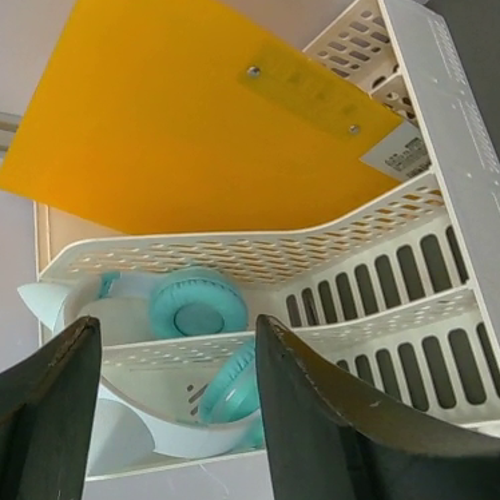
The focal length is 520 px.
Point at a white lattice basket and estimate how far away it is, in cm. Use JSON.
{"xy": [377, 314], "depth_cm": 37.0}
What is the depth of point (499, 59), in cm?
39.7
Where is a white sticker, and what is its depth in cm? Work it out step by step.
Location: (401, 157)
Opposite edges: (382, 172), (421, 139)
Apparent span = √((421 - 382)² + (172 - 139)²) = 51 px
Actual span ≈ 3.5 cm
Distance from the camera = focal length × actual span / apparent span = 520 × 3.5 / 51 = 35.7 cm
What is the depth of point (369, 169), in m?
0.39
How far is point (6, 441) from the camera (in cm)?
7.1
